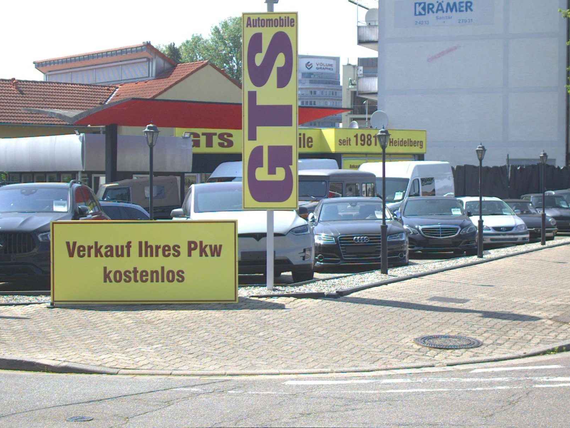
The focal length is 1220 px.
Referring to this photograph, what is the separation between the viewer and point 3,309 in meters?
15.6

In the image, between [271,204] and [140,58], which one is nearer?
[271,204]

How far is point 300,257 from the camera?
18336 millimetres

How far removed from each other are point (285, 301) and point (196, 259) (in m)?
1.26

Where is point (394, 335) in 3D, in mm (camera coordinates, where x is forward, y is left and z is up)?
(13485, -1203, -1324)

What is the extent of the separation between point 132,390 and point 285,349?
2897 millimetres

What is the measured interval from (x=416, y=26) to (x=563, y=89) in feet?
28.0

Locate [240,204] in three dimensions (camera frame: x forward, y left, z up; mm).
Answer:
(19575, 712, 145)

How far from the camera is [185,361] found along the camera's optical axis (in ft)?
39.7

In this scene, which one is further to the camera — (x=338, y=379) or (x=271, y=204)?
(x=271, y=204)

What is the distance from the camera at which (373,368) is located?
1182 centimetres

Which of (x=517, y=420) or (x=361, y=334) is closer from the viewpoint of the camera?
(x=517, y=420)

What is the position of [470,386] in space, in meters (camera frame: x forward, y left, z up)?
(10.41, -1.58, -1.45)

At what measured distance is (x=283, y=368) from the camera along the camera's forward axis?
11.9 meters

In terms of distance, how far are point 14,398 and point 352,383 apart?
3.02 metres

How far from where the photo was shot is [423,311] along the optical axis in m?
14.8

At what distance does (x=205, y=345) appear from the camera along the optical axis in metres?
12.9

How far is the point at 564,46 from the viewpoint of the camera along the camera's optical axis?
205 feet

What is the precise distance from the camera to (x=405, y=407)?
372 inches

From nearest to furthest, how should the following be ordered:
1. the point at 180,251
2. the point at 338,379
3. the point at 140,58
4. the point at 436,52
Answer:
the point at 338,379, the point at 180,251, the point at 140,58, the point at 436,52

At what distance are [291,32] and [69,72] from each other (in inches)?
2078

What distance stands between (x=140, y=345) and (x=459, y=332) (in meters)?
3.51

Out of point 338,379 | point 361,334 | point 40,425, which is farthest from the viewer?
point 361,334
